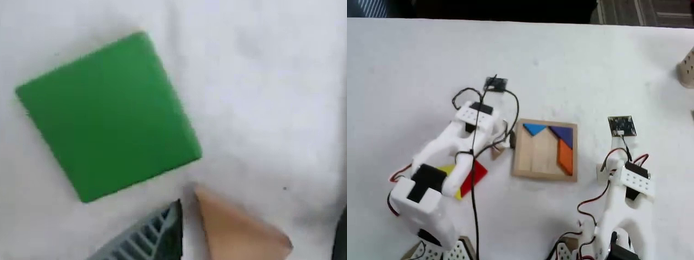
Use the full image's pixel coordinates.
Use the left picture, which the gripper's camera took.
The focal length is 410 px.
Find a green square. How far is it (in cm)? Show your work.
Location: (108, 114)
Edges: (79, 57), (137, 183)
Apparent span = √((137 - 79)² + (183 - 57)²) = 139 px
Real span ≈ 3.5 cm
Distance from the camera = focal length · real span / apparent span = 410 · 3.5 / 139 = 10.3 cm
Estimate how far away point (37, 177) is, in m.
0.118
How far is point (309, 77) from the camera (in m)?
0.110
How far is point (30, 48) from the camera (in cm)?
10.7
